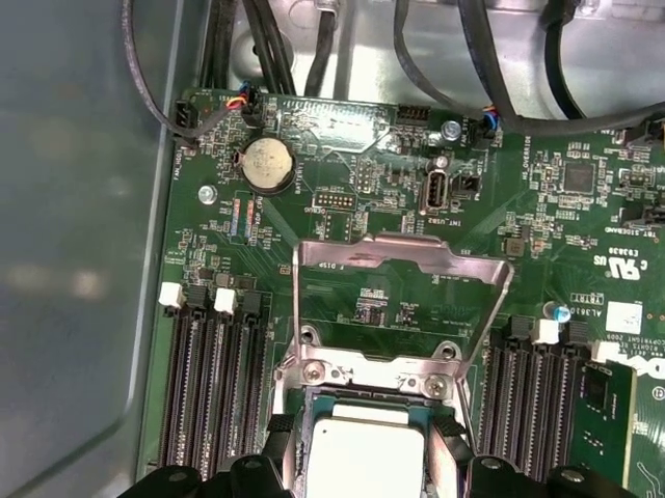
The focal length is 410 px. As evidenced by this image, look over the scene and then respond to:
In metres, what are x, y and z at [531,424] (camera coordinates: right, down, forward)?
(0.076, 0.065, 0.155)

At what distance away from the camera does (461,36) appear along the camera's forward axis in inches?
7.03

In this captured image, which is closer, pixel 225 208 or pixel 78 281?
pixel 78 281

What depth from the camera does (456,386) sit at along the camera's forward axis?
0.508 feet

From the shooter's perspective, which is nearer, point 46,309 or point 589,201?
point 46,309

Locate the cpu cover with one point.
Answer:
(403, 250)

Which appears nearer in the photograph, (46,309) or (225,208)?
(46,309)

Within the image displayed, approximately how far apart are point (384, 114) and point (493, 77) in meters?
0.05

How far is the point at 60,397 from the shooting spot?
0.12 meters

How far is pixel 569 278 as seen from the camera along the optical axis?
0.524 ft

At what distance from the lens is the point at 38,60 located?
3.91 inches

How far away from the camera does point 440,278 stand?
0.16 m

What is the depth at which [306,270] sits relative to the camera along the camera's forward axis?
0.548 feet

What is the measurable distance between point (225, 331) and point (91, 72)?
0.10m

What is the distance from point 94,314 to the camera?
0.432 feet

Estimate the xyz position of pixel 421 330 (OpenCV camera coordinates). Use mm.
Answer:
(35, 30, 162)

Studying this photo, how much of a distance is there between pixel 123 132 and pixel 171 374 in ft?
0.30
